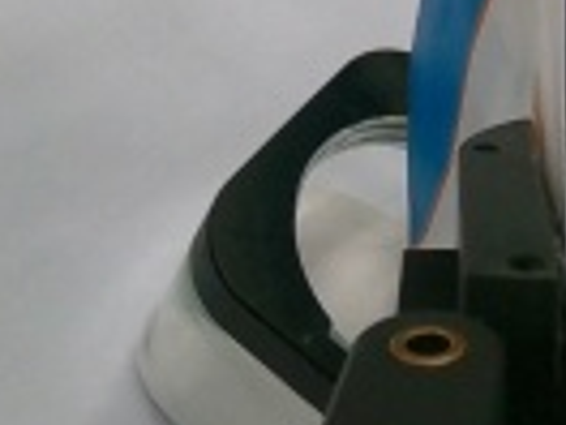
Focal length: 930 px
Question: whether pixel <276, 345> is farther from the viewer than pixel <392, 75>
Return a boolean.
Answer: False

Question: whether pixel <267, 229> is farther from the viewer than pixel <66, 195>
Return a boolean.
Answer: False

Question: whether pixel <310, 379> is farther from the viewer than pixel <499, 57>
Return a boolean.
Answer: True

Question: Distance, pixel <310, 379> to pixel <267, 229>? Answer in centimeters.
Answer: Approximately 2.8 cm

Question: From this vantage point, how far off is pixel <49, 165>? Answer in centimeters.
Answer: Approximately 25.5 cm

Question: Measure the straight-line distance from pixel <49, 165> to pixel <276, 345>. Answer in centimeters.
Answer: Approximately 11.3 cm

